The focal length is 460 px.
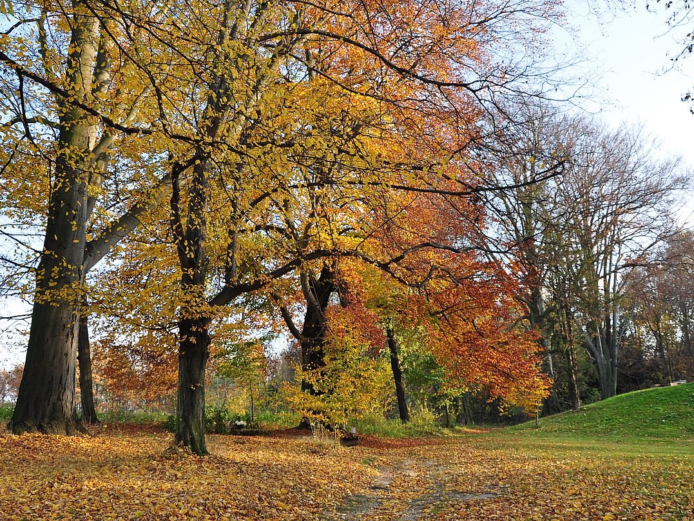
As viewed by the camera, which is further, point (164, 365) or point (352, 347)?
point (164, 365)

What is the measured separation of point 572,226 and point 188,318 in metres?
6.56

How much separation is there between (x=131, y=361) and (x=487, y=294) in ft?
43.7

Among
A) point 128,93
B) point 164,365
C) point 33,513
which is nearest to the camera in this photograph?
point 33,513

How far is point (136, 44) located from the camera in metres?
4.31

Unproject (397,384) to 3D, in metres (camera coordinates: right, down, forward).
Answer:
(2.34, 5.72, 21.22)

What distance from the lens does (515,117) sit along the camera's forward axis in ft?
16.3

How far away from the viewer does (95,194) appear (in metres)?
8.19

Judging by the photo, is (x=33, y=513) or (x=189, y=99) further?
(x=189, y=99)

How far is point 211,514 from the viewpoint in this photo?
5.10 meters

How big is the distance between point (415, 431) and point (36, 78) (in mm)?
18833

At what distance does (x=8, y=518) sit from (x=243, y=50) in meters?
5.06

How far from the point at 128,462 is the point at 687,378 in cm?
3391

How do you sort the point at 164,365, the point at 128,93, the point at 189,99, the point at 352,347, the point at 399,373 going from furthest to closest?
the point at 399,373
the point at 164,365
the point at 352,347
the point at 128,93
the point at 189,99

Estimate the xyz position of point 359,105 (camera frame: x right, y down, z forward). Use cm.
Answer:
(26, -313, 930)

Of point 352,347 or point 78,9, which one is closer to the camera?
point 78,9

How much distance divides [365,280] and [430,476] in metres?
6.16

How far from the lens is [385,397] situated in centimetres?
2198

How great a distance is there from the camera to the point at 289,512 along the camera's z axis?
574cm

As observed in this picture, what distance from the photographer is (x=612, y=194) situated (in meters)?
16.9

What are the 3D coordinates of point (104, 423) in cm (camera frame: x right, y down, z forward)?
(-817, 549, 1540)

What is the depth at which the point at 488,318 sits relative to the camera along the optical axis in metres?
13.7

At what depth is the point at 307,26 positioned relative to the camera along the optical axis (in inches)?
331
